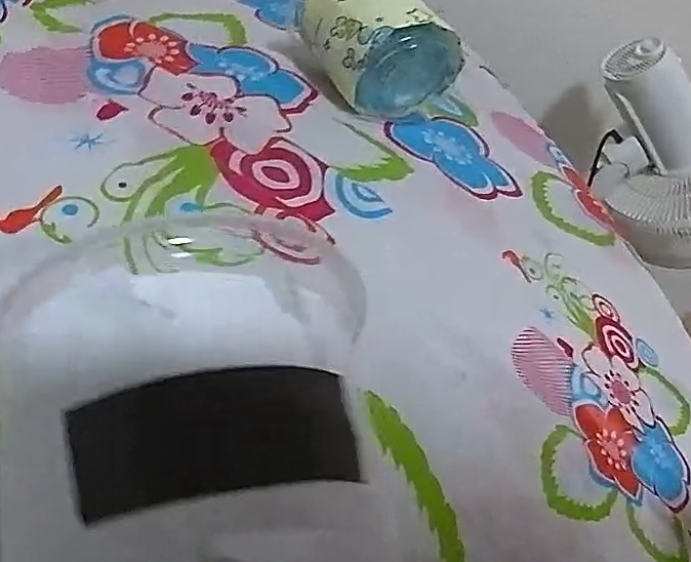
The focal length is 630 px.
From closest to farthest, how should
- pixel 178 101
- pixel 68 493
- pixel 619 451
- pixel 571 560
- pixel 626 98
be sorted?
pixel 68 493
pixel 571 560
pixel 619 451
pixel 178 101
pixel 626 98

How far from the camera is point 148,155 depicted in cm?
22.9

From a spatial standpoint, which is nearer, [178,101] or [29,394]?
[29,394]

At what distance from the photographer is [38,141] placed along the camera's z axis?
8.47 inches

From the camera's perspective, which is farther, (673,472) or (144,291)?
(673,472)

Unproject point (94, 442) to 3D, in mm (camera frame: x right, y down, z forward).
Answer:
(-33, 21, 76)

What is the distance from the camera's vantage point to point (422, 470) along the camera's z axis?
17.1 centimetres

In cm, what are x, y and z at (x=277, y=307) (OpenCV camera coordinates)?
(-1.0, 0.4, 9.5)

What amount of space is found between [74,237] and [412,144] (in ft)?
0.618

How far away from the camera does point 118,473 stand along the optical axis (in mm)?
74

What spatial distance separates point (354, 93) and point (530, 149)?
0.475 feet

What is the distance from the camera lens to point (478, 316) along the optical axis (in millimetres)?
234

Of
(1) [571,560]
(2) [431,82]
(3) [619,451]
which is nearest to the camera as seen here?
(1) [571,560]

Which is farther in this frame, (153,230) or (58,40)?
(58,40)

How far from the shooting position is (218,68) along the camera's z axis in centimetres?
30.5

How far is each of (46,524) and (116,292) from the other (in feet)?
0.114

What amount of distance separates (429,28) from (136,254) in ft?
0.803

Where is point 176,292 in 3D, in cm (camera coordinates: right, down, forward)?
(-2.4, 0.1, 8.9)

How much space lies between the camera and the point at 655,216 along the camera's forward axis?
690mm

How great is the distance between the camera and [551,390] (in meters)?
0.222

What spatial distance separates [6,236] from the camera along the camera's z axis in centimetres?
17.5

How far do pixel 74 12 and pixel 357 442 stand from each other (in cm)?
32.6

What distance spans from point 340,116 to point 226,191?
108 mm
